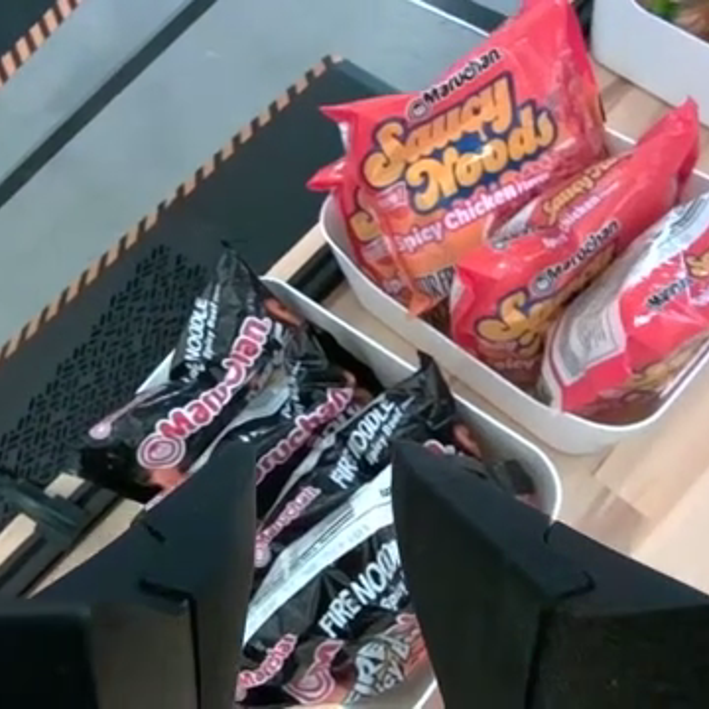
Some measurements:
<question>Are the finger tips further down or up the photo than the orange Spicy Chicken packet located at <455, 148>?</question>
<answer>down</answer>
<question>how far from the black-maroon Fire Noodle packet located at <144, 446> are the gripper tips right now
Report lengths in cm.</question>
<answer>~21.6 cm</answer>
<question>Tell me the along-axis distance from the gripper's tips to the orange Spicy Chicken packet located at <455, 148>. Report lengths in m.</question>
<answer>~0.221 m</answer>
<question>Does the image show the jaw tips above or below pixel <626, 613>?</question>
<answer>above</answer>
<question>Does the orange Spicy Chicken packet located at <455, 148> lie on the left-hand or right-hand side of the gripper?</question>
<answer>right</answer>
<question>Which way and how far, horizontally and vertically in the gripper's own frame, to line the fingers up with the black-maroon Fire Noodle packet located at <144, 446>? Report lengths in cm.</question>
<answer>6.9 cm to the left and 9.1 cm down</answer>
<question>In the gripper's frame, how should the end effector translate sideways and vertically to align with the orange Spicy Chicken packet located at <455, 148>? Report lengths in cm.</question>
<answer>8.1 cm to the right and 4.7 cm up</answer>
